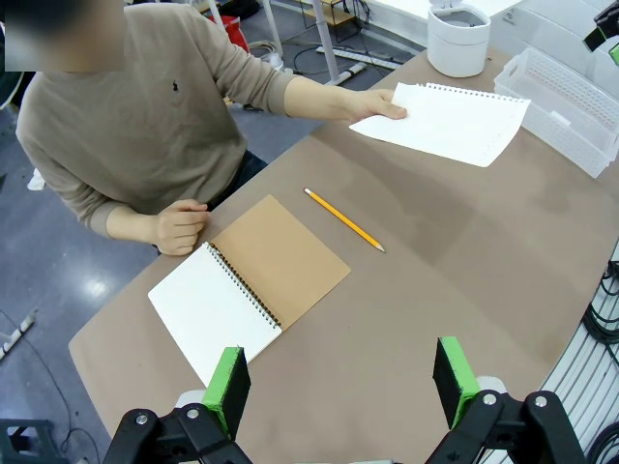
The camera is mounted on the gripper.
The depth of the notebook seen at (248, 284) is 54.5 cm.
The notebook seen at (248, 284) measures 28.2 cm across.
